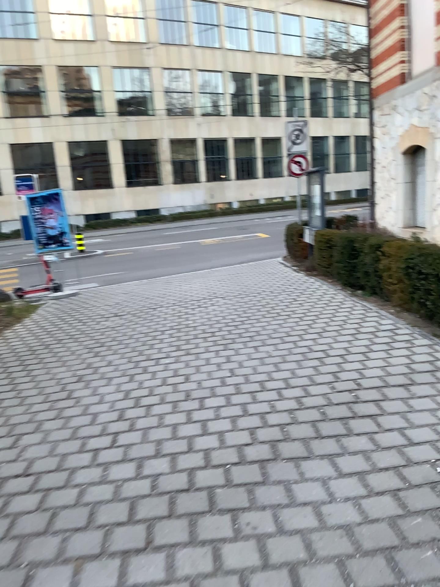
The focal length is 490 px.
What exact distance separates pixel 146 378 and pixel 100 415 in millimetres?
747

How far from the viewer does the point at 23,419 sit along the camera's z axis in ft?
12.1

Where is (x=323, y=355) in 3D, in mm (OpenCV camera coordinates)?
(945, 620, 4430)

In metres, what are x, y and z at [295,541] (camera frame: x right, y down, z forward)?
(0.33, 1.10, 2.12)

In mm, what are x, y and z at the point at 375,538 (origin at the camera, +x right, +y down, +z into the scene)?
(674, 1082, 2098)

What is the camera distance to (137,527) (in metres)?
2.30

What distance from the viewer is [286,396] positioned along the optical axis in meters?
3.62

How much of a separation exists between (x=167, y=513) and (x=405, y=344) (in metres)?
3.00

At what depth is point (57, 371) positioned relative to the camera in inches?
187

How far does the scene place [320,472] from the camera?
2.63m

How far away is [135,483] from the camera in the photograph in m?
2.66

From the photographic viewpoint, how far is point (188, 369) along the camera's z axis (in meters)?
4.44

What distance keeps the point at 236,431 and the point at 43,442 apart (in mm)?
1293

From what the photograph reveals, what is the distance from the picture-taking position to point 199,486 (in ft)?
8.49

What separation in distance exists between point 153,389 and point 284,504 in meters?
1.85

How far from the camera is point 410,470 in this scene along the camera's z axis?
258 centimetres

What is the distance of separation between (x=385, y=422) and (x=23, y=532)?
215 centimetres
